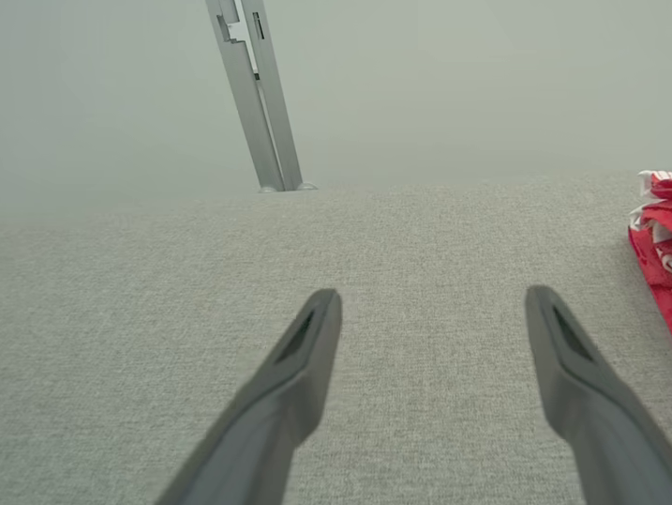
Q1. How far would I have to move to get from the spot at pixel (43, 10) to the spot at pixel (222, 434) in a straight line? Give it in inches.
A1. Roughly 33.6 in.

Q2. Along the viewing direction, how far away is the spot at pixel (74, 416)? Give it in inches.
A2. Roughly 9.7 in.

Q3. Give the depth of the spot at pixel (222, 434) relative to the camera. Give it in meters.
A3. The spot at pixel (222, 434) sits about 0.073 m away.

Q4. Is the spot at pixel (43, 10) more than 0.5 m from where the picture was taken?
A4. yes

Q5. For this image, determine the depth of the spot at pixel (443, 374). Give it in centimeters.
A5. I'd estimate 22.4 cm.

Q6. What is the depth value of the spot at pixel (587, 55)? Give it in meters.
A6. It's about 0.640 m away.

